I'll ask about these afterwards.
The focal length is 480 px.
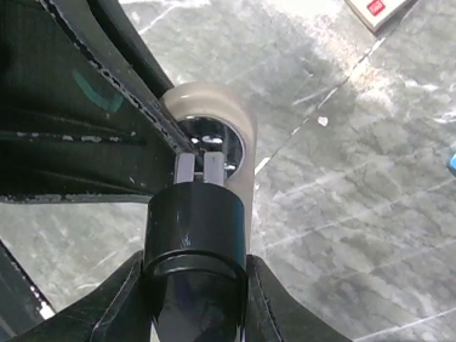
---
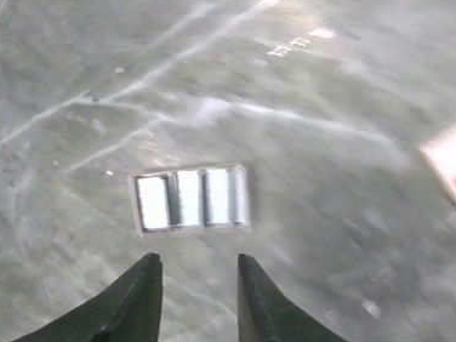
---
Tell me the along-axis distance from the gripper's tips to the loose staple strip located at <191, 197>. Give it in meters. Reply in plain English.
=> I'd say 0.071 meters.
